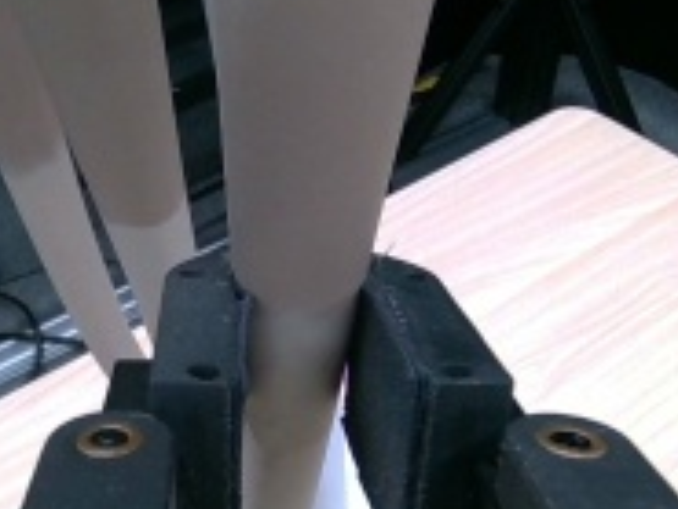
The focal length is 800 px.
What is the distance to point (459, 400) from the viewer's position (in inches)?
3.22

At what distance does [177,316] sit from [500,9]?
156.7cm

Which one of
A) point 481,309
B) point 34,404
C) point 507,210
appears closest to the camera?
point 34,404

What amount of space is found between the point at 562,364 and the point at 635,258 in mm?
108

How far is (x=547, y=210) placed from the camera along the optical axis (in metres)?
0.583

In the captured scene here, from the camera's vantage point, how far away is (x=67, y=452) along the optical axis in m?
0.069

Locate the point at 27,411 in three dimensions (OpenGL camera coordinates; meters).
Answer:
(-0.188, -0.095, -0.457)

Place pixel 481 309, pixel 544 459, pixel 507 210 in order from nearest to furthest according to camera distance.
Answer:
pixel 544 459 → pixel 481 309 → pixel 507 210

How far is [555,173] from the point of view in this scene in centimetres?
61.1

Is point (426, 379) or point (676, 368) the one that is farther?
point (676, 368)

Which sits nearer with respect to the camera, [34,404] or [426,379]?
[426,379]

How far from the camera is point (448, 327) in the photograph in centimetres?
9.2

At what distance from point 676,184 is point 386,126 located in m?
0.568

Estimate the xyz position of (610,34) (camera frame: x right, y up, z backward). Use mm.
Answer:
(531, 432, -1698)

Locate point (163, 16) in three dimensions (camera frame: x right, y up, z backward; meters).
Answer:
(-0.272, 0.364, -1.229)

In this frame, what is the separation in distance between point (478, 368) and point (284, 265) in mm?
25

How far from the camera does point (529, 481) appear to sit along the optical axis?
7.3 cm

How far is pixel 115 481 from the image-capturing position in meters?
0.066

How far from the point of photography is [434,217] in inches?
22.75

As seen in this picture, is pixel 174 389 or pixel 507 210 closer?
pixel 174 389

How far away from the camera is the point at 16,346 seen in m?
1.320

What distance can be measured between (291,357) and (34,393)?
41.1 centimetres

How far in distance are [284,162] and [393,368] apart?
26mm
